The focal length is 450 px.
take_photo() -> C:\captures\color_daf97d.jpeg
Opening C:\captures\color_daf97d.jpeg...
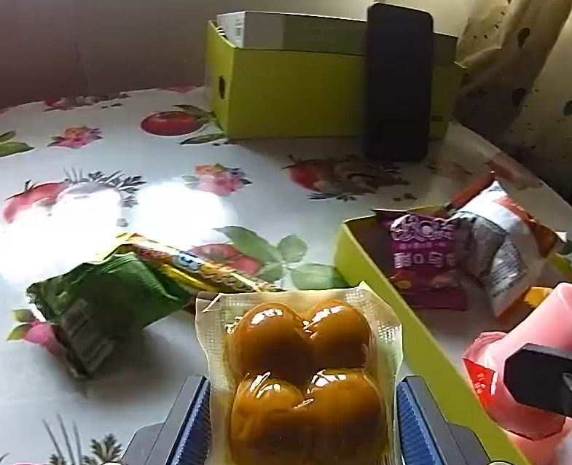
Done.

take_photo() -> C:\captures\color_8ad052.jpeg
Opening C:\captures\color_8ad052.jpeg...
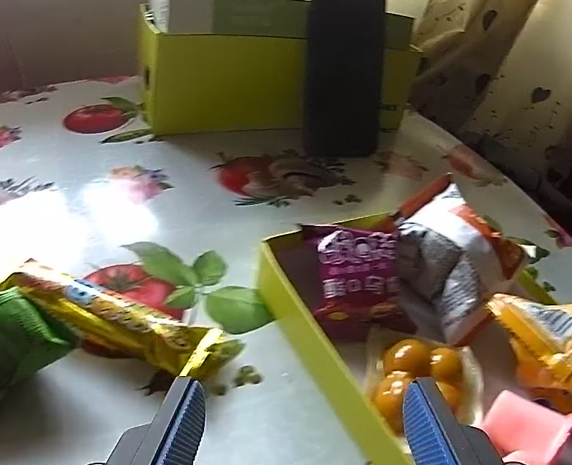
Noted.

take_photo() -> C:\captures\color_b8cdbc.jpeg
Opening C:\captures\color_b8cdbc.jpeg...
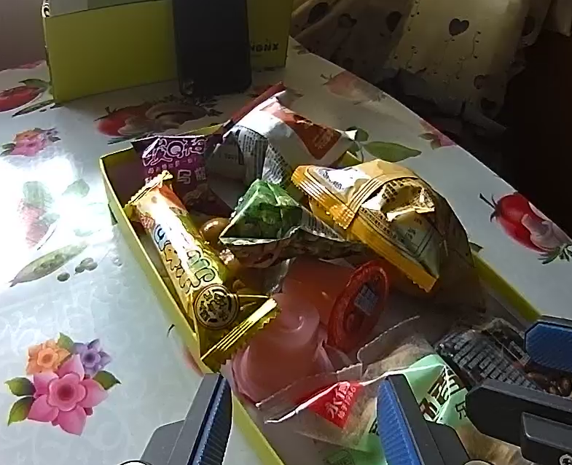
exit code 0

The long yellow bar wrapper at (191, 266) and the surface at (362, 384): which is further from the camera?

long yellow bar wrapper at (191, 266)

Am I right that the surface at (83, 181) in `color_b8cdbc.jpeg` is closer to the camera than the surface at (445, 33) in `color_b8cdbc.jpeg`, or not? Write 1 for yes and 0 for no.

1

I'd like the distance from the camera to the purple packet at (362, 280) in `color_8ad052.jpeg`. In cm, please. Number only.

22.4

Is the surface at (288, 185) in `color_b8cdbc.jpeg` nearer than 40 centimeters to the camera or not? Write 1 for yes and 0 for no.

1

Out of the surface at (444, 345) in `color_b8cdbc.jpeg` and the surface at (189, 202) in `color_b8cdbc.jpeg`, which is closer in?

surface at (444, 345) in `color_b8cdbc.jpeg`

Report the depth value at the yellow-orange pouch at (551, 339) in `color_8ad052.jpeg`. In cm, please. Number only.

18.1

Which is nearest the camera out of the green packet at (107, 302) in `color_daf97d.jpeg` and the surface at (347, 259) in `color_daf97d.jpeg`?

green packet at (107, 302) in `color_daf97d.jpeg`

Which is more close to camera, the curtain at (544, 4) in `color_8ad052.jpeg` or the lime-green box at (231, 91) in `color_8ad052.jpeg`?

lime-green box

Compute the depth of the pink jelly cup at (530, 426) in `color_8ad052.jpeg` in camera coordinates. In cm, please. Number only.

16.8

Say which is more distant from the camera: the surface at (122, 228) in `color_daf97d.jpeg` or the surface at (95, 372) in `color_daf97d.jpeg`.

surface at (122, 228) in `color_daf97d.jpeg`

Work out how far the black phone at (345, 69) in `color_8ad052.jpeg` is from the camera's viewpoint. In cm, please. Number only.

38.1

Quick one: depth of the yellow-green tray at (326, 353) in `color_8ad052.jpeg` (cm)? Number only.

19.5

